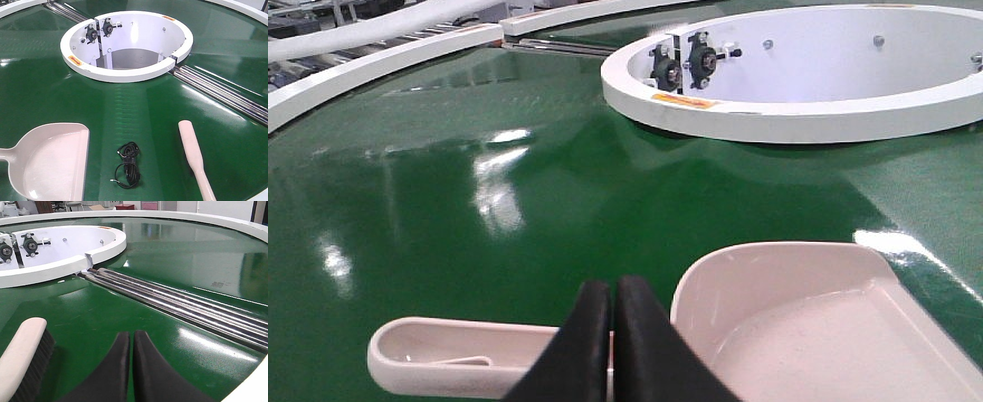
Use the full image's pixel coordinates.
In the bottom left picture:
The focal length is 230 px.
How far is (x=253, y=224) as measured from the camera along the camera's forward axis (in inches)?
36.50

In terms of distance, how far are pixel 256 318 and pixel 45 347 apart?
1.156 ft

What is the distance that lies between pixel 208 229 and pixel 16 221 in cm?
115.7

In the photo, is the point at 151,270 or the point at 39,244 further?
the point at 39,244

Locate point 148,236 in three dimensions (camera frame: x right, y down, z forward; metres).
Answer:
(0.064, -0.281, 0.978)

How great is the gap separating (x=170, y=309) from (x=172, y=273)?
19.1cm

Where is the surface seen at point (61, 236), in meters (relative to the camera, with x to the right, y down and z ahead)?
(-0.343, -0.308, 1.063)

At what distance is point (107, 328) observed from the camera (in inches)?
15.65

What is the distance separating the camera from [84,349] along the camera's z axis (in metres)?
0.356

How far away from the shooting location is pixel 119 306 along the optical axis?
0.464 meters

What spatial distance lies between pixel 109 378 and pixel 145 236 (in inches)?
38.10

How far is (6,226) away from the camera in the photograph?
4.489 ft

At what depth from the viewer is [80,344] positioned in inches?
14.42

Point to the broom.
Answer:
[15,358]

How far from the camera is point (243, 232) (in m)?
0.950

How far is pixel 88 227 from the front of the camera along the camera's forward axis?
102.8 centimetres

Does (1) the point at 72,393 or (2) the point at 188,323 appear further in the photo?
(2) the point at 188,323

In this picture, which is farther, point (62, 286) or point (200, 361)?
point (62, 286)
